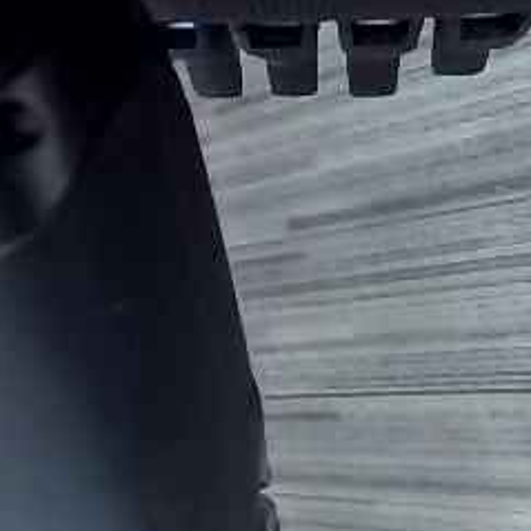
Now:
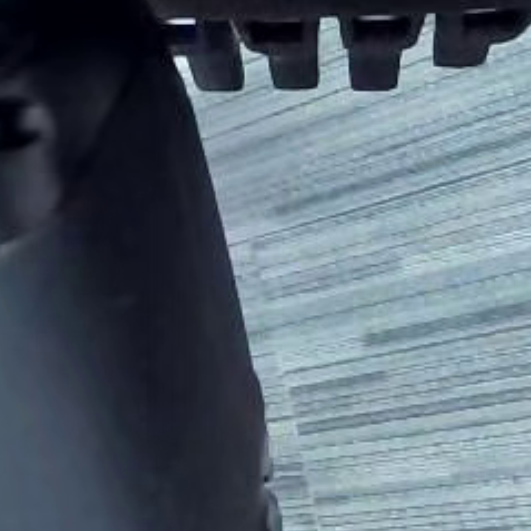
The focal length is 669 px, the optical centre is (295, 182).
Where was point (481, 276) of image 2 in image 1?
[371, 174]
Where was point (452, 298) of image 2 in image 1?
[348, 192]
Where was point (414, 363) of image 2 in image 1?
[319, 245]
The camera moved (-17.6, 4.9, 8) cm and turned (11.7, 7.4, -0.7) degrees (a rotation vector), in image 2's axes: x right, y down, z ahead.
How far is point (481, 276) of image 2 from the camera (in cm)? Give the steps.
Same point in image 1: (371, 174)
Lens distortion: small
Without the rotation = (371, 174) rotated by (-11.7, -7.4, 0.7) degrees = (284, 312)
Shift in x = 284 - 481 = -197 px
Pixels from centre = 284 - 295 = -11 px
Depth = (focal length × move right - pixels from centre × move ahead) / shift = (669 × (-17.6) - (-11) × 8) / (-197) = (-11774.4 - (-88)) / (-197) = -11686.4 / (-197) = 59.3 cm
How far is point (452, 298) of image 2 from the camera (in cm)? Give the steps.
Same point in image 1: (348, 192)
Lens distortion: small
Without the rotation = (348, 192) rotated by (-11.7, -7.4, 0.7) degrees = (260, 331)
Shift in x = 260 - 452 = -192 px
Pixels from centre = 260 - 295 = -35 px
Depth = (focal length × move right - pixels from centre × move ahead) / shift = (669 × (-17.6) - (-35) × 8) / (-192) = (-11774.4 - (-280)) / (-192) = -11494.4 / (-192) = 59.9 cm
